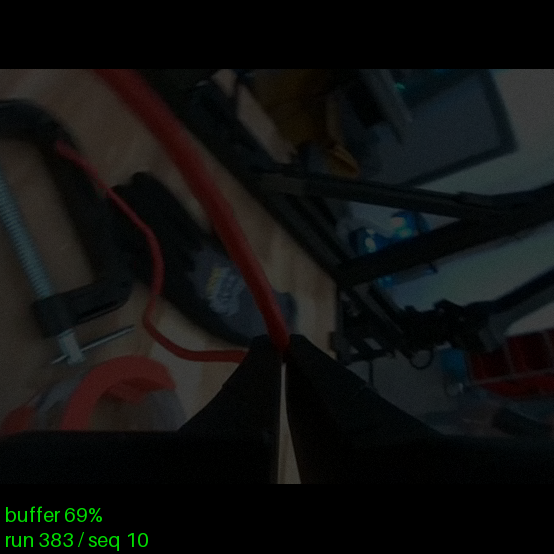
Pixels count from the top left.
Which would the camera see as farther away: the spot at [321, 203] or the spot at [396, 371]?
That would be the spot at [396, 371].
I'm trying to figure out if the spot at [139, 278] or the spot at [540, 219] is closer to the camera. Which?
The spot at [139, 278] is closer.
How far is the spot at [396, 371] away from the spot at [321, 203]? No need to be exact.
Somewhere around 2.72 m.
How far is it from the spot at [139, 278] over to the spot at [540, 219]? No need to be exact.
Somewhere around 0.45 m.
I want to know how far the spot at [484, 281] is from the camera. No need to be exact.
That's 3.15 m.
